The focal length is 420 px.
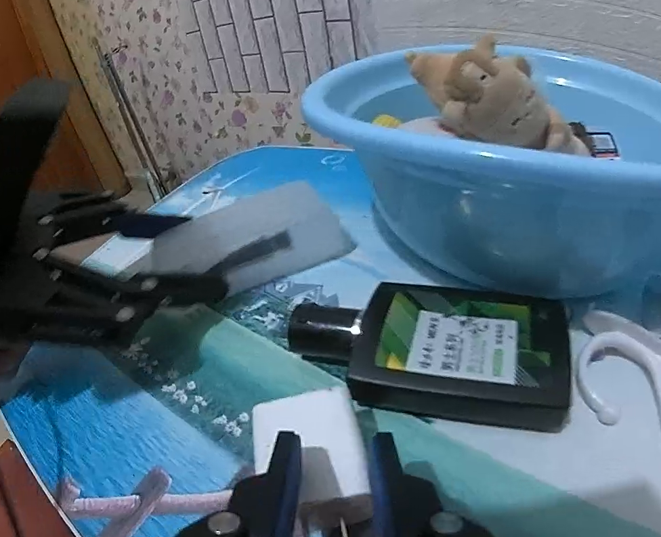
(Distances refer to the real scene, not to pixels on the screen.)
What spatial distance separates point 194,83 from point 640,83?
1247 millimetres

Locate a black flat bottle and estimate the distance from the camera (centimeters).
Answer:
[462, 346], 15.3 centimeters

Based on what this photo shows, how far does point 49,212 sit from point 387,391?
21.5 cm

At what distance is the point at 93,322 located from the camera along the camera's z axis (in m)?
0.16

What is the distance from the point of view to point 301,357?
0.633ft

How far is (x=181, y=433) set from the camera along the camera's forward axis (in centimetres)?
16.9

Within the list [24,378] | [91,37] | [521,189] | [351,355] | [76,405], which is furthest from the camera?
[91,37]

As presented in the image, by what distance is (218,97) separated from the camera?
3.834 ft

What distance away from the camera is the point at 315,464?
0.12m

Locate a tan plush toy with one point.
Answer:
(496,102)

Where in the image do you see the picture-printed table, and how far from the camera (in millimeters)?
[476,475], 132 millimeters

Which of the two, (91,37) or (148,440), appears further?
(91,37)

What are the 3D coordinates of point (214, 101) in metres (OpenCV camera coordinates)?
(-0.355, -0.528, 1.189)

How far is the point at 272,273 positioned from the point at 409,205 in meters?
0.09

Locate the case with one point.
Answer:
(266, 231)

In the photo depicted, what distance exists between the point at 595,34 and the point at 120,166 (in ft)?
6.75

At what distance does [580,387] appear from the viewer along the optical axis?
0.486 ft

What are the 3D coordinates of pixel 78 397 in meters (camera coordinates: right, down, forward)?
(-0.146, 0.068, 0.198)

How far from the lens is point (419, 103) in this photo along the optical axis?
0.29 m

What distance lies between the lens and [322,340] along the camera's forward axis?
0.575ft

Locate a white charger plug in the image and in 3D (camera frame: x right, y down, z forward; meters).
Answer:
[313, 447], at (-0.006, 0.058, 0.126)

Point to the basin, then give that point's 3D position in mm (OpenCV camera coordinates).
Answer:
(530, 204), at (73, -26, 141)

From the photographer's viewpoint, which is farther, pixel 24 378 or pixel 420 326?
pixel 24 378
